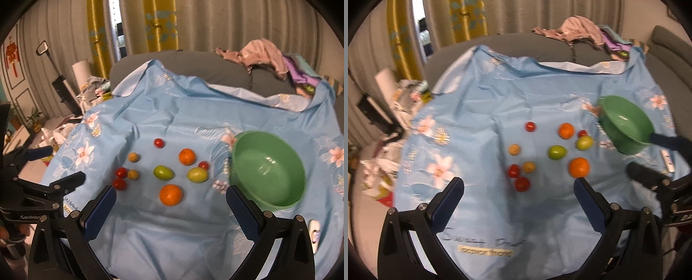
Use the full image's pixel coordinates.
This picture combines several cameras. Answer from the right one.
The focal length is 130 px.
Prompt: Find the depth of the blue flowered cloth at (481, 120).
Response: Around 34.5 cm.

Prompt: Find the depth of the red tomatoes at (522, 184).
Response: Around 24.0 cm.

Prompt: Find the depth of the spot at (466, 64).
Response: Around 47.0 cm.

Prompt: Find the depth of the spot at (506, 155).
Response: Around 30.5 cm.

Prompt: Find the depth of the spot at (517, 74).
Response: Around 54.6 cm.

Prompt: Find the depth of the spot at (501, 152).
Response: Around 29.5 cm.

